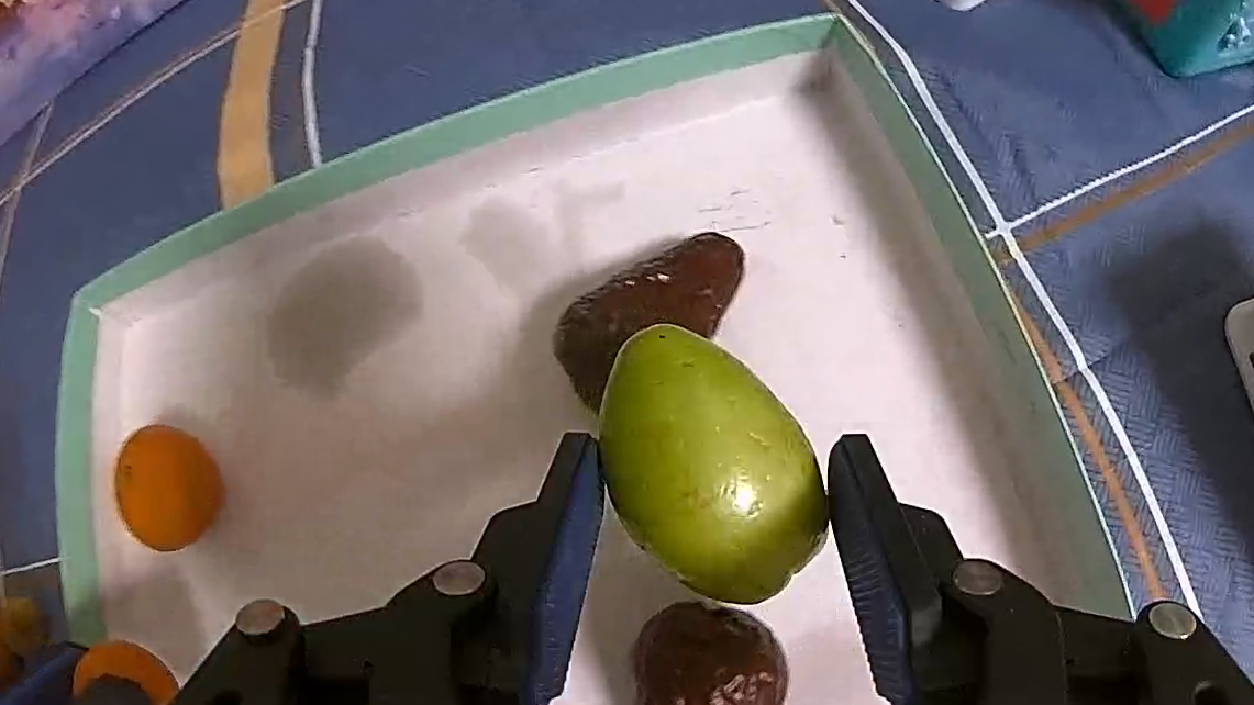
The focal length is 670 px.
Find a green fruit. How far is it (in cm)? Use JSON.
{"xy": [709, 468], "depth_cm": 10.3}
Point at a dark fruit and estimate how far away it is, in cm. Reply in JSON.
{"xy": [709, 667], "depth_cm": 11.8}
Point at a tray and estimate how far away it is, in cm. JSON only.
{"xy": [348, 335], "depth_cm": 18.4}
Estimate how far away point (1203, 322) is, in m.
0.170
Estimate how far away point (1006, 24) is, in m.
0.221
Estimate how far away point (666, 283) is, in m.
0.157
